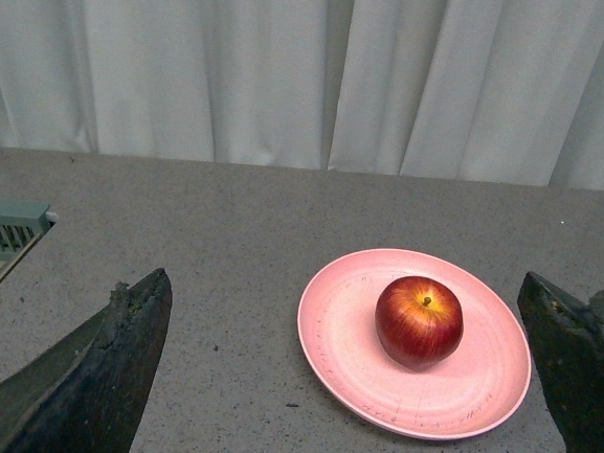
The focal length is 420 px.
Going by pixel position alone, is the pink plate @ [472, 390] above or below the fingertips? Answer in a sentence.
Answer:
The pink plate @ [472, 390] appears below the fingertips in the frame.
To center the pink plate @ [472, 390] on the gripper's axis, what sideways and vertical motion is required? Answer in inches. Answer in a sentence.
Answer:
The alignment correction needed for the pink plate @ [472, 390] in gripper coordinates is 5.7 in to the right and 10.6 in down.
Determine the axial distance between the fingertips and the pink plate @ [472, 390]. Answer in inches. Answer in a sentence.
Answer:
Counting only the direction the gripper points, the pink plate is ahead of the jaw tips by 6.6 in.
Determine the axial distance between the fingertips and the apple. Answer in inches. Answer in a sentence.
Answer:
Counting only the direction the gripper points, the apple is ahead of the jaw tips by 7.7 in.
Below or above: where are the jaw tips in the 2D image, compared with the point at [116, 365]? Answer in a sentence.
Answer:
In the 2D image, the jaw tips are above the point at [116, 365].
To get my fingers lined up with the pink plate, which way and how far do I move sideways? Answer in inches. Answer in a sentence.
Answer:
With respect to the gripper tips, the lateral displacement of the pink plate is 5.7 in to the right.
